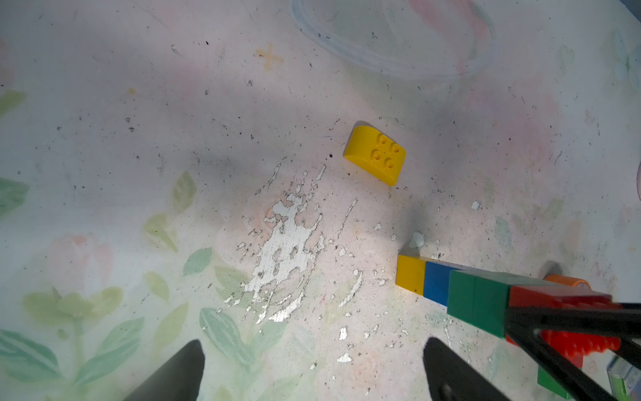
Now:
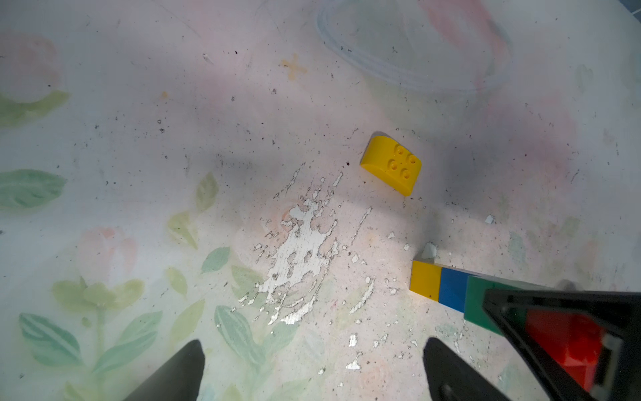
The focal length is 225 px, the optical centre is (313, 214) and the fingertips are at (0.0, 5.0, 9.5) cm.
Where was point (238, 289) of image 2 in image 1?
[223, 290]
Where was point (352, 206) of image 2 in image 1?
[336, 199]
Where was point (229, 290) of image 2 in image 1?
[213, 292]
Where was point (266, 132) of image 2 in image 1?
[244, 127]
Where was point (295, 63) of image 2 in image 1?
[271, 53]
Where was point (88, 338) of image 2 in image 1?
[66, 350]
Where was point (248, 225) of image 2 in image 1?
[230, 223]
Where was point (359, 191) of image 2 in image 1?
[344, 183]
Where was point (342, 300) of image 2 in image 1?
[330, 295]
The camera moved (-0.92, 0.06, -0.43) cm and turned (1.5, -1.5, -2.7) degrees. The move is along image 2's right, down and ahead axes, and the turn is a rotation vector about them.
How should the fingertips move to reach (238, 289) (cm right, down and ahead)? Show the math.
In image 1: (223, 290)
Lens distortion: small
Corrected for the turn = (223, 290) rotated by (-1.5, 1.5, 2.7) degrees = (225, 292)
Shift in x = 225 - 238 = -13 px
Pixels from centre = 225 - 313 = -88 px
Depth = (focal length * move right - pixels from centre * move ahead) / shift = (225 * (-0.92) - (-88) * (-0.43)) / (-13) = (-207 - 37.84) / (-13) = -244.84 / (-13) = 18.8 cm
Right of the camera ≈ -6.2 cm
Down from the camera ≈ 5.8 cm
From the fingertips = (right, down, depth) - fingertips = (-6.2, 5.8, 18.8) - (0.0, 5.0, 9.5) = (-6.2, 0.8, 9.3) cm
If I closed now, would that point be between the fingertips? no
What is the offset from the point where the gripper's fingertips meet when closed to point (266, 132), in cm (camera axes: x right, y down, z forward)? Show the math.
In image 1: (244, 127)
Lens distortion: small
Corrected for the turn = (244, 127) rotated by (-1.5, 1.5, 2.7) degrees = (255, 131)
Shift in x = 255 - 266 = -11 px
Pixels from centre = 255 - 313 = -58 px
Depth = (focal length * move right - pixels from centre * move ahead) / shift = (225 * (-0.92) - (-58) * (-0.43)) / (-11) = (-207 - 24.94) / (-11) = -231.94 / (-11) = 21.1 cm
Right of the camera ≈ -4.4 cm
Down from the camera ≈ -7.2 cm
From the fingertips = (right, down, depth) - fingertips = (-4.4, -7.2, 21.1) - (0.0, 5.0, 9.5) = (-4.4, -12.2, 11.6) cm
If I closed now, would that point be between the fingertips? no
